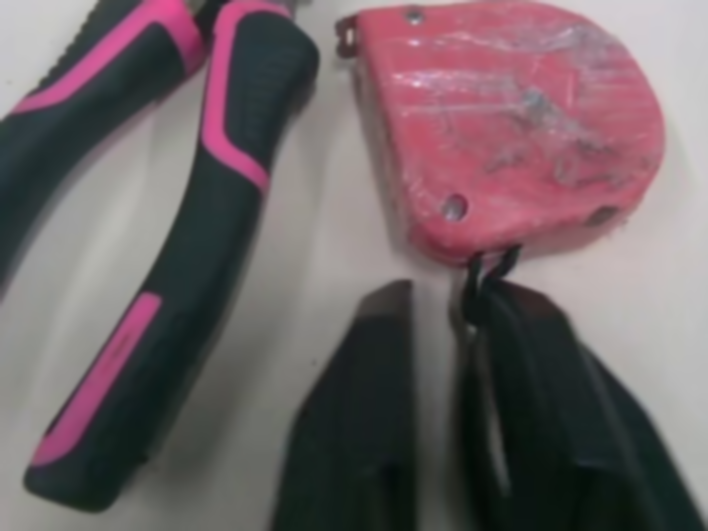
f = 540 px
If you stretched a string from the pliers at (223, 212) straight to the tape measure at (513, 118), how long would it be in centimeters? 5.6 centimeters.
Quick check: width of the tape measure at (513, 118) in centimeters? 5.6 centimeters.
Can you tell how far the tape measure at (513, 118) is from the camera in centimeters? 10.2 centimeters.
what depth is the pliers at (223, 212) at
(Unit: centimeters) 9.2 centimeters.
